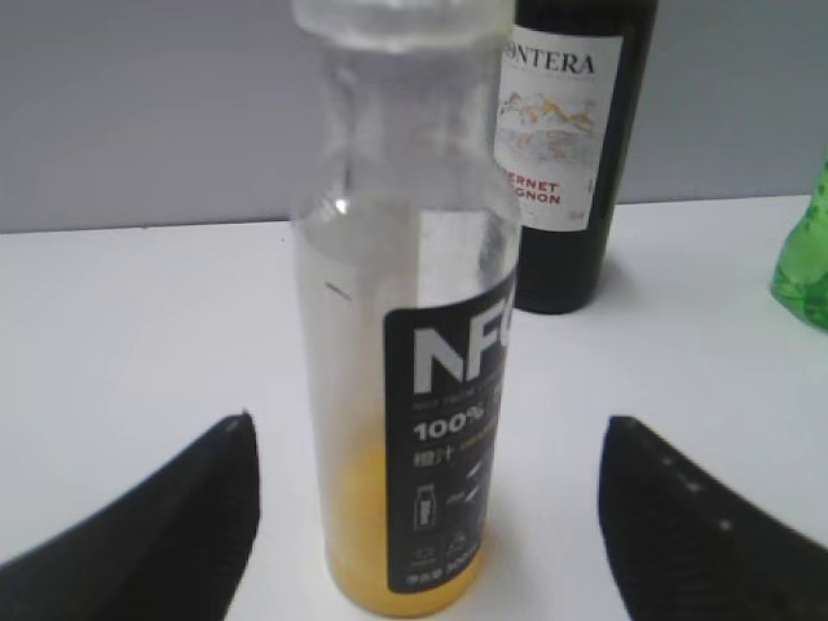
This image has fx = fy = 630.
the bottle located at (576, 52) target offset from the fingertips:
6 cm right, 7 cm up, 19 cm forward
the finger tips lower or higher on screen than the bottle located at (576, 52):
lower
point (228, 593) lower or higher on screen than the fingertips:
lower
